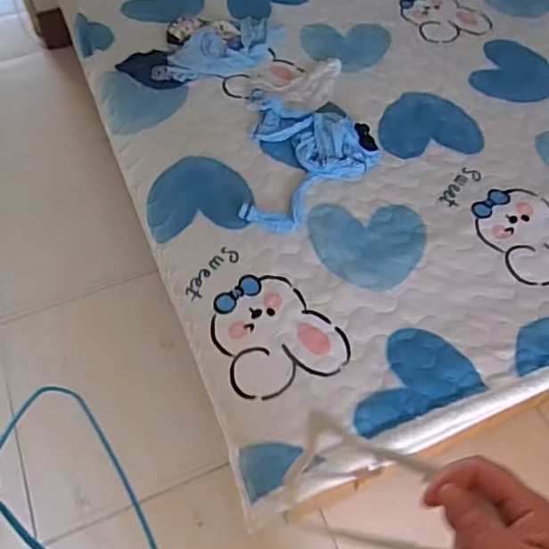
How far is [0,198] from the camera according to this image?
184.8 centimetres

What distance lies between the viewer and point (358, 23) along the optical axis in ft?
5.14

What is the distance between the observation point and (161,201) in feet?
3.99

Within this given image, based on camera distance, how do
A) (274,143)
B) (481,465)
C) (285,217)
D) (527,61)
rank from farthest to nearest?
(527,61)
(274,143)
(285,217)
(481,465)

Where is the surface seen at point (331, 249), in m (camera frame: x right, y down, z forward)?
(0.118, -0.052, 1.152)

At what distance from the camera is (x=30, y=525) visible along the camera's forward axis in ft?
4.21

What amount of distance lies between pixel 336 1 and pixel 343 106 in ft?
1.49

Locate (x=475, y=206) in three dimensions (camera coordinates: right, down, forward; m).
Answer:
(0.434, -0.147, 1.215)

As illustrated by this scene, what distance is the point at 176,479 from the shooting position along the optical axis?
1.29 m

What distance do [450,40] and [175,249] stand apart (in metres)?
0.98

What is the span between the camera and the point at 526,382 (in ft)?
3.26

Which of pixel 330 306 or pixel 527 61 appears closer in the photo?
pixel 330 306

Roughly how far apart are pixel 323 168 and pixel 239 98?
317 millimetres

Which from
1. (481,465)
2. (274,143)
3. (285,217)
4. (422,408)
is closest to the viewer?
(481,465)

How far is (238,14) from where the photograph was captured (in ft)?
5.20

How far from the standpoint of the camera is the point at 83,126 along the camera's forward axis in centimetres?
217.1

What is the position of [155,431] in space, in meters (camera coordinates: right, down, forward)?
(-0.286, 0.378, 1.351)

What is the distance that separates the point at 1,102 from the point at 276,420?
5.696 feet

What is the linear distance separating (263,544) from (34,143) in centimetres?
158.1

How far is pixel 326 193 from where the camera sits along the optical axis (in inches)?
48.82

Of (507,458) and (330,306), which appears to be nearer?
(330,306)

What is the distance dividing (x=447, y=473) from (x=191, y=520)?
1.05m

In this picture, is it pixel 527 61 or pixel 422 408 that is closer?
pixel 422 408
